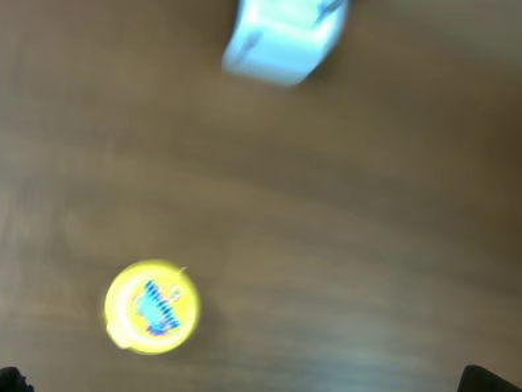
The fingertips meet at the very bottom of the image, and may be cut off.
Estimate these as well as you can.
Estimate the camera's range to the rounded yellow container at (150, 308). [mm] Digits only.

261

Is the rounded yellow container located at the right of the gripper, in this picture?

no

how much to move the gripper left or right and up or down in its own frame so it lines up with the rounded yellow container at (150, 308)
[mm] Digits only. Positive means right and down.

[-56, 81]

